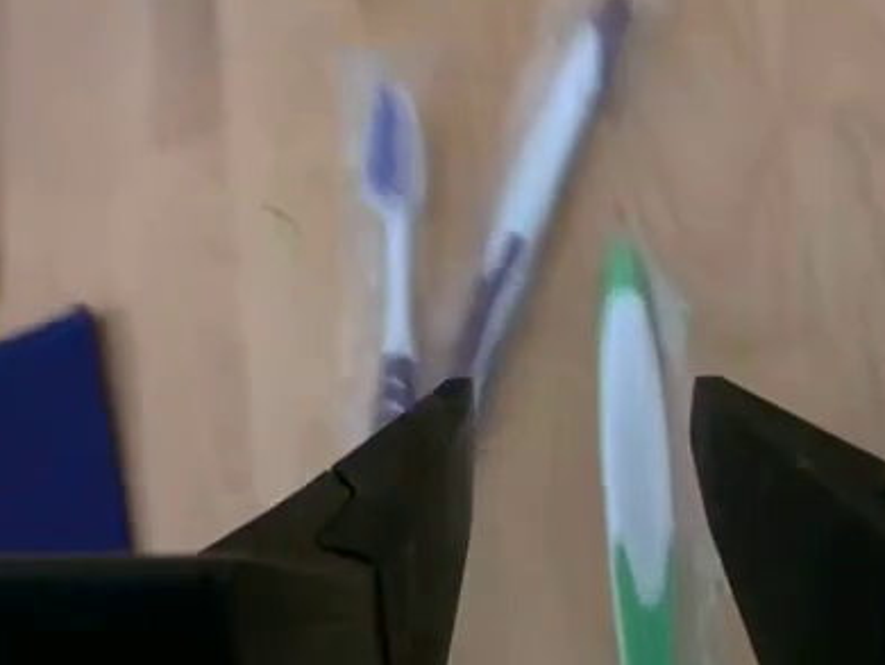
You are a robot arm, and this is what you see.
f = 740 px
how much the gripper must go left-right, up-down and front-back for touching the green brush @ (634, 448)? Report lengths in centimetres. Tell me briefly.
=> The fingertips need to go 1.5 cm to the right, 2.9 cm down and 3.3 cm forward.
